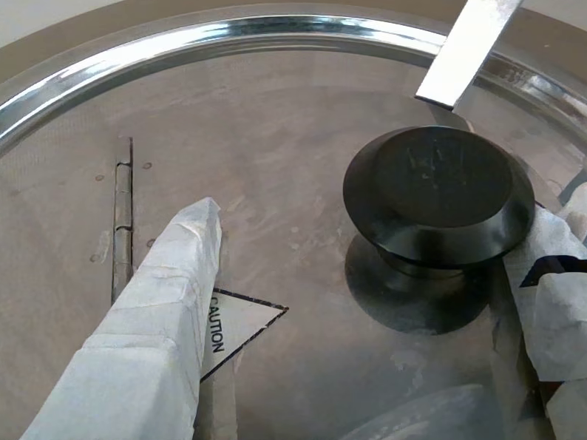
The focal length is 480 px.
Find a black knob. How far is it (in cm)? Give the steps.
Location: (438, 188)
Edge pixels: (344, 197), (533, 197)
Span in the image = 533 - 344 = 189 px
Actual span: about 4.0 cm
Depth = focal length * actual span / span in the image = 480 * 4.0 / 189 = 10.2 cm
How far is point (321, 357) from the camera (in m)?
0.101
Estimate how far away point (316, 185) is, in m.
0.127
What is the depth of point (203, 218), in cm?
10.3
